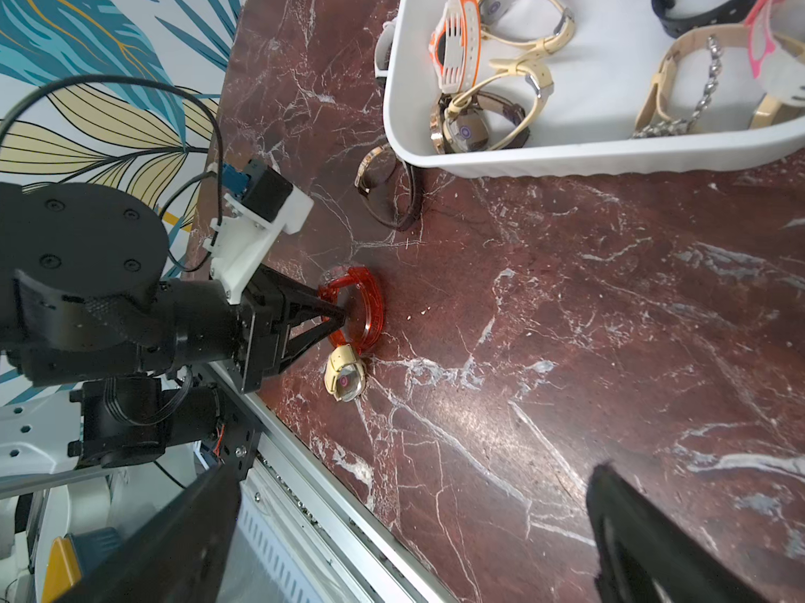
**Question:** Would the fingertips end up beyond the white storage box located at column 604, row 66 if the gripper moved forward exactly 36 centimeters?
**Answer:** Yes

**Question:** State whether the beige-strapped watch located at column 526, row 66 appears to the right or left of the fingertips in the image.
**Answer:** Right

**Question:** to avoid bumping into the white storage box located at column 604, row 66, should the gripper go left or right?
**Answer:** Left

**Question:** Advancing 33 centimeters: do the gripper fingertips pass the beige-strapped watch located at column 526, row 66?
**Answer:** Yes

